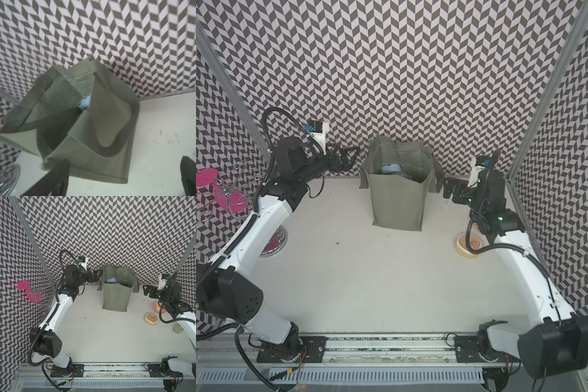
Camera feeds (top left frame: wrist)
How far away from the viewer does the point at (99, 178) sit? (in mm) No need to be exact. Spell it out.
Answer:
Two hundred forty-seven millimetres.
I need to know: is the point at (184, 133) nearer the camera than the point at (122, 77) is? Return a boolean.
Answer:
True
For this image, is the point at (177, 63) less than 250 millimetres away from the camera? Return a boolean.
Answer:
False
